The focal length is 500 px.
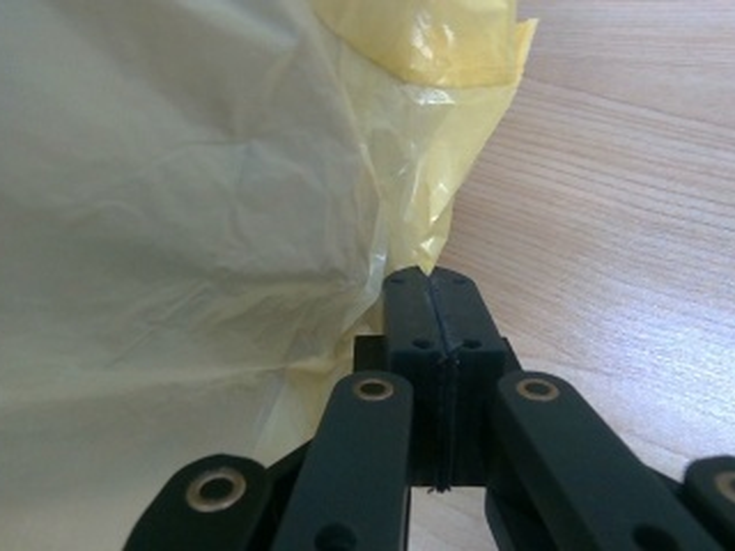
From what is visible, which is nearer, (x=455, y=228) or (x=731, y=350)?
(x=731, y=350)

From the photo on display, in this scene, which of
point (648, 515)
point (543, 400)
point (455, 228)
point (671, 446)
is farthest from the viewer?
point (455, 228)

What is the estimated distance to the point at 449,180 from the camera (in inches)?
6.48

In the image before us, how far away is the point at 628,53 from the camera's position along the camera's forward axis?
164mm

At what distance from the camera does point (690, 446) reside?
12.3 cm

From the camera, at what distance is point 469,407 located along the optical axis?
0.267ft

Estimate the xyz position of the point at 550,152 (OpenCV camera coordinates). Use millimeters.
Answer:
(61, -41, 166)

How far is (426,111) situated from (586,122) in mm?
53

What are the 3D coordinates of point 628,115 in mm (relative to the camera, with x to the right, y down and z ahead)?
(84, -51, 157)

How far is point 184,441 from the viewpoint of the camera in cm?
17.2

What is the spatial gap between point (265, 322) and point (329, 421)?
116 mm

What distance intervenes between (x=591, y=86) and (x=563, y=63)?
0.049 feet

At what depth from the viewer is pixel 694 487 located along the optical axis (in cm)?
5.4

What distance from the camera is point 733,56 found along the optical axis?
5.81 inches

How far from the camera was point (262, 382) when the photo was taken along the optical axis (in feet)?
0.576

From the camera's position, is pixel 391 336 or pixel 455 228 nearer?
pixel 391 336

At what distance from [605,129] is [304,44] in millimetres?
111

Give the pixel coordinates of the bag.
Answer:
(127, 207)
